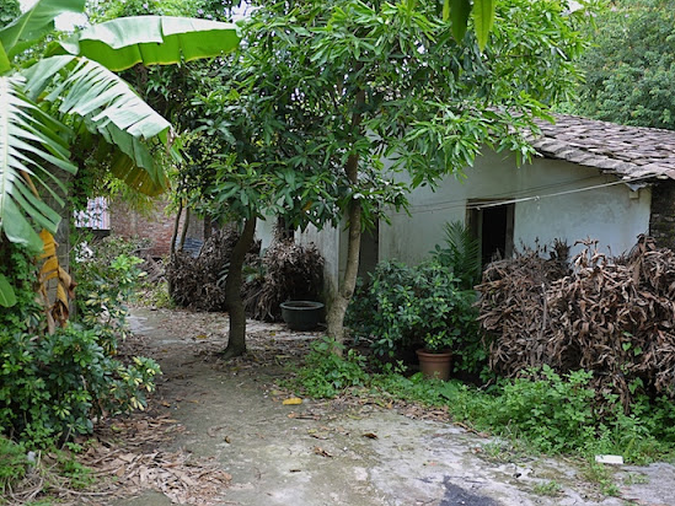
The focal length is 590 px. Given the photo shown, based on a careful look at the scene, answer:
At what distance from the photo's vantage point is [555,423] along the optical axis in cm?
522

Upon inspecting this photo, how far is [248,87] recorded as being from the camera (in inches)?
246

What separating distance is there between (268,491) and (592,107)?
13.5m

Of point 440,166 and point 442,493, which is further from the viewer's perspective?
point 440,166

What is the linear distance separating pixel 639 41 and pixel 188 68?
441 inches

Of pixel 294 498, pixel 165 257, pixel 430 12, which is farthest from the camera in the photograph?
pixel 165 257

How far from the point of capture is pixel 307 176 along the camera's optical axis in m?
6.23

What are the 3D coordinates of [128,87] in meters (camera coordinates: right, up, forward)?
(-1.38, 1.09, 3.87)

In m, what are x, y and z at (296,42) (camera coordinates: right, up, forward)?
(-0.41, 2.12, 5.88)

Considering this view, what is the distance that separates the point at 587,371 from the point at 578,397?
0.43 meters

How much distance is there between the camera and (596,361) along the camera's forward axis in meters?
5.46

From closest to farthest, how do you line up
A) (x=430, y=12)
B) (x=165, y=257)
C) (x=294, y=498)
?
(x=294, y=498) → (x=430, y=12) → (x=165, y=257)

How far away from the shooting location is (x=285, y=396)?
20.9 feet

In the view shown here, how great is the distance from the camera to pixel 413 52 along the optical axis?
5595mm

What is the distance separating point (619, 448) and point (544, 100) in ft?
12.1

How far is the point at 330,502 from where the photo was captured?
399cm

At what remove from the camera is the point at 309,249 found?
1104 cm

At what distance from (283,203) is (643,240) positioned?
3.72 meters

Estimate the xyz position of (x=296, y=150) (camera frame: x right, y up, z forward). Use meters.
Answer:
(-0.44, 1.12, 6.38)

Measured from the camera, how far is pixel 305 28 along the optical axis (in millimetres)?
5828

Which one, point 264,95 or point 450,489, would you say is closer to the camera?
point 450,489

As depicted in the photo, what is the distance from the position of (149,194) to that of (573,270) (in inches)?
175
